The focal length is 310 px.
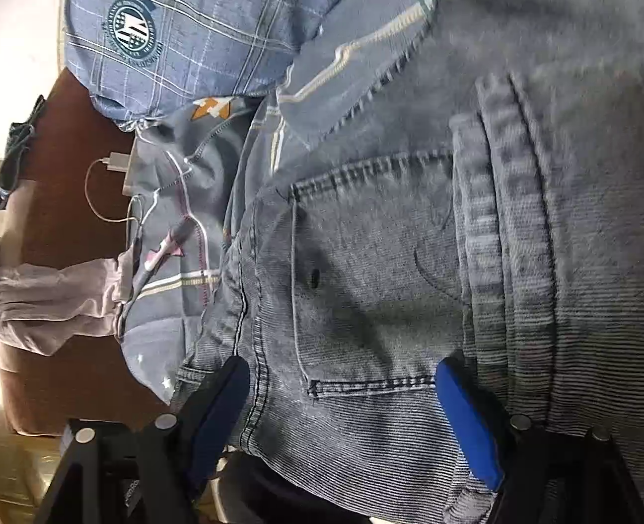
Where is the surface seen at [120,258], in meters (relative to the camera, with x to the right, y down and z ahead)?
(-0.344, -0.009, 0.442)

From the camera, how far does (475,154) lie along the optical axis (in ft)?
0.310

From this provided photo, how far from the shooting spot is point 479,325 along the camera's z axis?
94mm

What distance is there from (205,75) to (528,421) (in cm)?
53.8

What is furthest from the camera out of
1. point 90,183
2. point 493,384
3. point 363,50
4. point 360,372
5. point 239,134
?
point 90,183

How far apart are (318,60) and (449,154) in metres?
0.243

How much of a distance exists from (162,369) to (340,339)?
36.2 centimetres

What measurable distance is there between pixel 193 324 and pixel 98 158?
515 mm

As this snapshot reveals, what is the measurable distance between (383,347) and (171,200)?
0.400 meters

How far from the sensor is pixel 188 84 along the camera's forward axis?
1.370 feet

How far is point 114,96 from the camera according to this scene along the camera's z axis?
45.1 cm

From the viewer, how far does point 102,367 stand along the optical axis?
20.40 inches

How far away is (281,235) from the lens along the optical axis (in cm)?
17.4

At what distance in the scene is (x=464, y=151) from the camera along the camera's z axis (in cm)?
9.9

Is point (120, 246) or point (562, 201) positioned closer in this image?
point (562, 201)

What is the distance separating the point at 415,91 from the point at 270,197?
105 mm

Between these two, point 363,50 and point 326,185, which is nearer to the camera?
point 326,185

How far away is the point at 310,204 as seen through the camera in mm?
163

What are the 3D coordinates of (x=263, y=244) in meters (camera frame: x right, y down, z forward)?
(-0.035, -0.010, 0.181)

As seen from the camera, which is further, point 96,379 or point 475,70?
point 96,379

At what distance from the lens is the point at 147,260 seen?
1.395 feet

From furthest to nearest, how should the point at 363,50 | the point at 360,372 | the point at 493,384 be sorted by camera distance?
the point at 363,50, the point at 360,372, the point at 493,384

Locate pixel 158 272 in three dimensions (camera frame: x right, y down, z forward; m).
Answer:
(-0.249, 0.014, 0.419)
